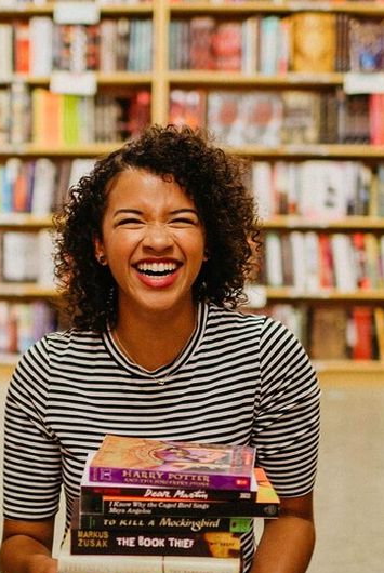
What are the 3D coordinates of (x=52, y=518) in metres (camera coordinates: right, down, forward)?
(-0.21, 0.35, 1.72)

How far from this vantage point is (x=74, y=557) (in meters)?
1.35

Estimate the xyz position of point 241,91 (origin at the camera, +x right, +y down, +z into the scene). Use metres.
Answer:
(0.22, -0.86, 5.11)

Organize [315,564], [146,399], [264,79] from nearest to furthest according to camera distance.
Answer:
[146,399]
[315,564]
[264,79]

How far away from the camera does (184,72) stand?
4.94 m

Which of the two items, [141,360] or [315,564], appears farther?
[315,564]

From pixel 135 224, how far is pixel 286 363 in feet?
0.98

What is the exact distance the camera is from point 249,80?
493 centimetres

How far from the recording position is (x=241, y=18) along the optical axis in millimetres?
5104

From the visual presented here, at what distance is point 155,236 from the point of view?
1.60 metres

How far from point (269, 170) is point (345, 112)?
40cm

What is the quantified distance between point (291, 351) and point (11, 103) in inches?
141

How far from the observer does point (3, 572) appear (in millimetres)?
1632

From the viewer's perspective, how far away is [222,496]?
135cm

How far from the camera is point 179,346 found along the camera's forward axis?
166cm

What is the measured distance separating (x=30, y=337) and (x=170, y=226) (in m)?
3.53

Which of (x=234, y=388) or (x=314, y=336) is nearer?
(x=234, y=388)

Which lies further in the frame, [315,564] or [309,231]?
[309,231]

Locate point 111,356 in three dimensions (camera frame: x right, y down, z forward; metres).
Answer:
(-0.12, 0.10, 1.65)

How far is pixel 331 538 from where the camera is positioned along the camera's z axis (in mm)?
2936

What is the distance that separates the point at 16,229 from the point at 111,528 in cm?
385

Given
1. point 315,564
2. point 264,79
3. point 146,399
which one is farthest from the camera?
point 264,79

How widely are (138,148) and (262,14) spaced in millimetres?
3592
